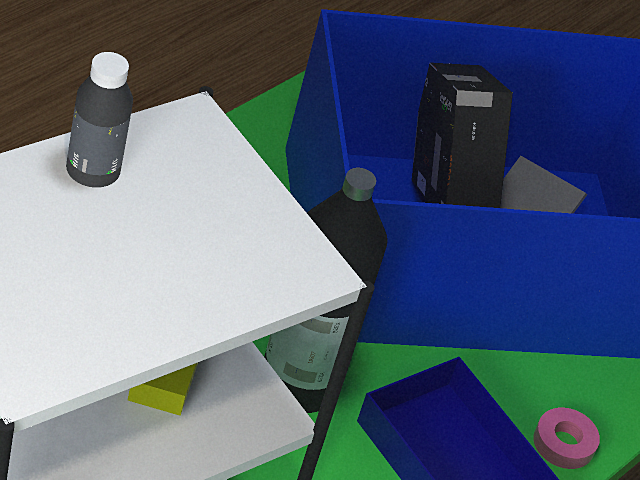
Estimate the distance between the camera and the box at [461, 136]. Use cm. about 212 cm
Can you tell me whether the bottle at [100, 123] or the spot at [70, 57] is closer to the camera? the bottle at [100, 123]
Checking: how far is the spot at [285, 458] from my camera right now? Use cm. about 203 cm
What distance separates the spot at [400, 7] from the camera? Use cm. about 356 cm
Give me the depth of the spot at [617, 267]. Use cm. about 211 cm
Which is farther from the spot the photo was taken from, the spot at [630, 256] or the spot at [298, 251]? the spot at [630, 256]
